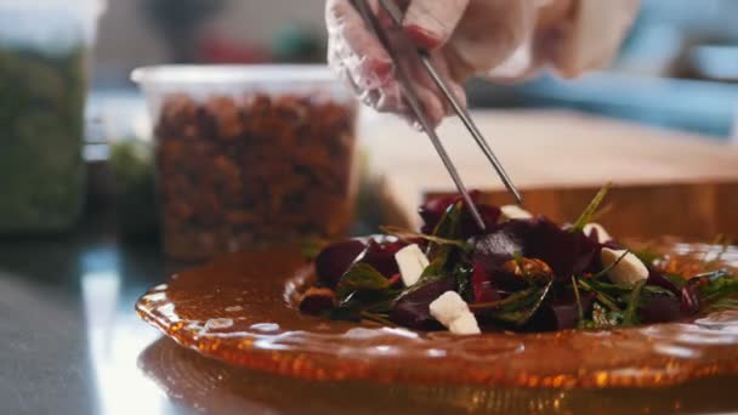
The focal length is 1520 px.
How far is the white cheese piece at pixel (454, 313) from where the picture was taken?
Approx. 22.5in.
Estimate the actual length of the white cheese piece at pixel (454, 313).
Approx. 0.8in.
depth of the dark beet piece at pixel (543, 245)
Approx. 24.1in.
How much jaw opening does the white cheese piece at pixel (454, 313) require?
Approx. 0.5in.
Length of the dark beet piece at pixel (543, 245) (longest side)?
Approx. 1.9in.
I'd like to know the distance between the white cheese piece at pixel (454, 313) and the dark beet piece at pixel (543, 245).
Approx. 2.4in.
